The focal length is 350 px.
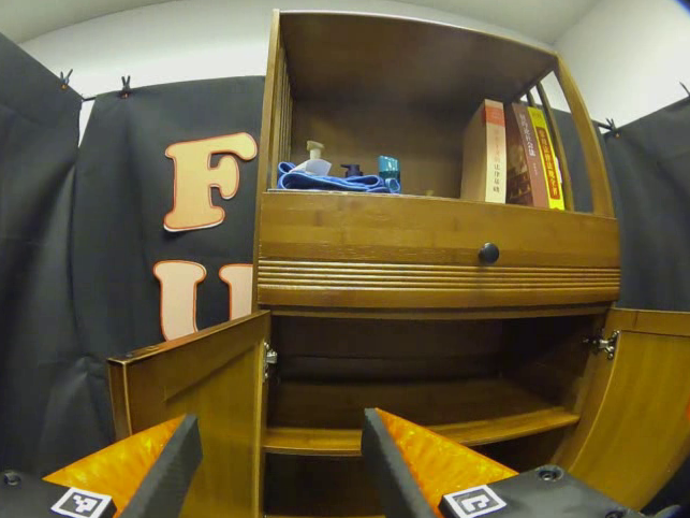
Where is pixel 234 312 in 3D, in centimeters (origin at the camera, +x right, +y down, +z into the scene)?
(-28.3, 15.8, 84.3)

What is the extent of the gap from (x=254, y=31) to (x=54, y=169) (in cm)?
101.2

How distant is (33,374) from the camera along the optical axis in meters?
0.559

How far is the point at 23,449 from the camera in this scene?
43.1 centimetres

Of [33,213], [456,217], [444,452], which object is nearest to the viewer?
[444,452]

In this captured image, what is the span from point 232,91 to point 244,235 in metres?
0.585

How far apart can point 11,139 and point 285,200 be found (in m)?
0.851

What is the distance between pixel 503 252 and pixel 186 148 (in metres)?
0.927

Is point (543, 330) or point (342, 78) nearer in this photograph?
point (543, 330)

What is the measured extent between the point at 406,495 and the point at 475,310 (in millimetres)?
365

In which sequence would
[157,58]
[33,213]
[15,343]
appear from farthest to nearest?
[157,58]
[33,213]
[15,343]

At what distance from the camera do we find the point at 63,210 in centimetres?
76.0

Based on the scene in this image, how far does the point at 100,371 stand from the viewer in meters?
0.768

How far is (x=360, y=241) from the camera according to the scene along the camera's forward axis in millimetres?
390

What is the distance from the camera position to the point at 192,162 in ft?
2.975

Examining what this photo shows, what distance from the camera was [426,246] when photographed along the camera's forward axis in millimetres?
396

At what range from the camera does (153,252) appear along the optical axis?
2.811ft

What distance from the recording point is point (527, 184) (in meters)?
0.570

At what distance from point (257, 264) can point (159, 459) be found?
0.313m

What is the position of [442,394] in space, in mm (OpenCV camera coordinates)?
(216, 317, 651)

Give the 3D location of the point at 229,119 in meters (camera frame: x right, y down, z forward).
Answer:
(-0.344, -0.497, 0.945)

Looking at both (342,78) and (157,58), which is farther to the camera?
(157,58)
